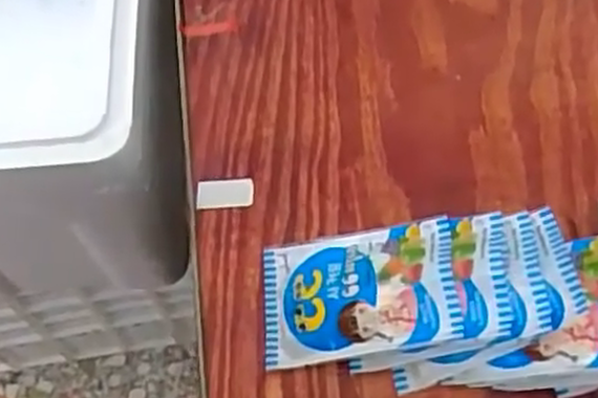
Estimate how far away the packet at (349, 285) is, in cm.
41.0
